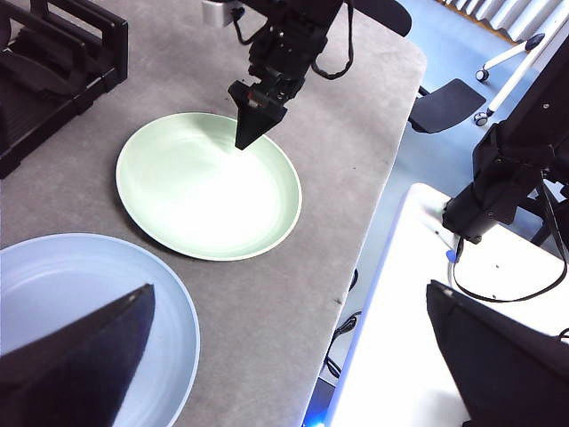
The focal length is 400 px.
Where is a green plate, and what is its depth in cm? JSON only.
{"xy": [214, 200], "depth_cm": 45.4}
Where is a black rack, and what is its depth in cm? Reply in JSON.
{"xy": [58, 66], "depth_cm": 46.3}
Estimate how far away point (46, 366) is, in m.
0.081
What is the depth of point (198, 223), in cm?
43.1
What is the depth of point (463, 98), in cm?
146.9
